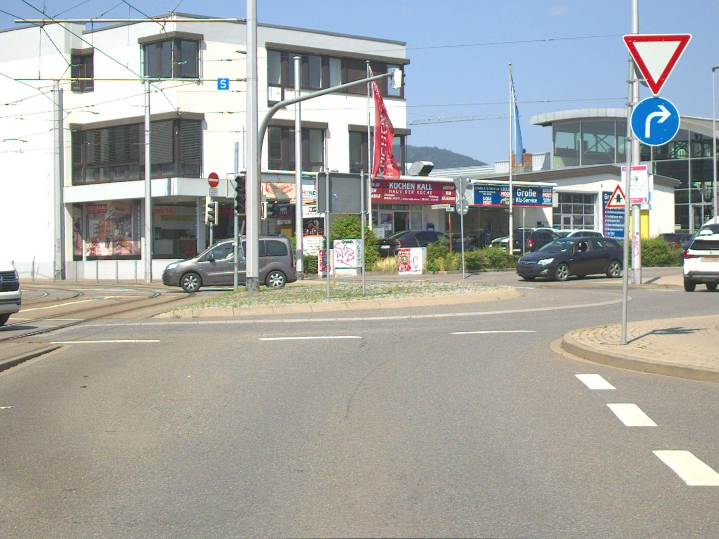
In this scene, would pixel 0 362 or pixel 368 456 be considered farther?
pixel 0 362

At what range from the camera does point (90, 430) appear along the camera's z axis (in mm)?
12442

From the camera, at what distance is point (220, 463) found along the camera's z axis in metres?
10.6

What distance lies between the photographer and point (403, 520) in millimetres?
8266

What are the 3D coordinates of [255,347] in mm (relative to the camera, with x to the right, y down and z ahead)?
(-1411, 1056, 20927)

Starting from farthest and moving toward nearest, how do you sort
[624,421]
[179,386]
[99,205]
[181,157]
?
[99,205] → [181,157] → [179,386] → [624,421]

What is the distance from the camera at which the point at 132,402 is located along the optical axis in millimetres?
14386

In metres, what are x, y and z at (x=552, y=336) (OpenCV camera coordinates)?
(2.85, 0.99, 22.71)

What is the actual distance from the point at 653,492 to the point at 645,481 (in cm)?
42

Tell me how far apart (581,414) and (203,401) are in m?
3.64

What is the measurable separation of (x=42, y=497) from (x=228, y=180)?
164 feet

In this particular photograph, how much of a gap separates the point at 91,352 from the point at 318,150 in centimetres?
5186

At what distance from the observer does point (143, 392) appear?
1530cm

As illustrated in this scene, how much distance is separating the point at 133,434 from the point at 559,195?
6838cm

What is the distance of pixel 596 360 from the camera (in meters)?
18.4

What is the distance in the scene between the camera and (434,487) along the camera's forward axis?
30.7 feet

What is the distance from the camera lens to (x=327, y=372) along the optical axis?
683 inches

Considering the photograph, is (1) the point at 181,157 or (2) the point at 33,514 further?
(1) the point at 181,157

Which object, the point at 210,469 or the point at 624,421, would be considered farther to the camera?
the point at 624,421

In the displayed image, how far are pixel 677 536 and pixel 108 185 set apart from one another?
63.4m

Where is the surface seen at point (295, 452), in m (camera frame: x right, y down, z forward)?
(-0.46, 1.31, 11.09)

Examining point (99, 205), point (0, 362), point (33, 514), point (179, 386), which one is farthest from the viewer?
point (99, 205)

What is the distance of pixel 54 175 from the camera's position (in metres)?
73.0
